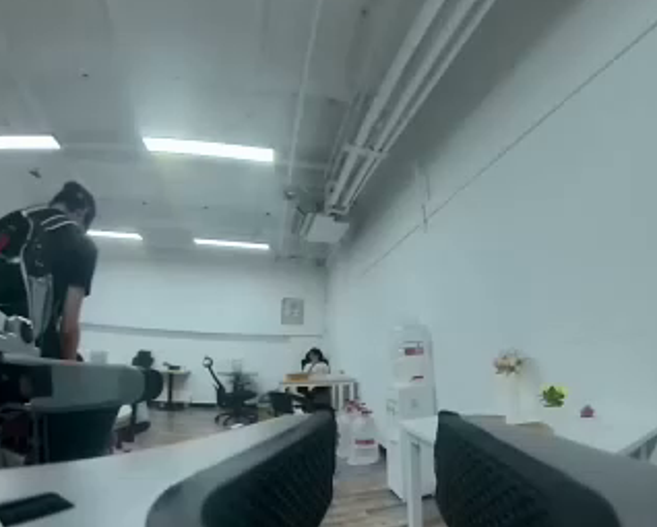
the spot at pixel (472,36) camera distance ... 1.86 metres
the spot at pixel (174,106) depth ... 3.13 metres
dist the spot at pixel (484,170) to the spot at pixel (174,106) ... 3.24 metres
depth reading for the spot at pixel (484,170) ... 1.72 metres
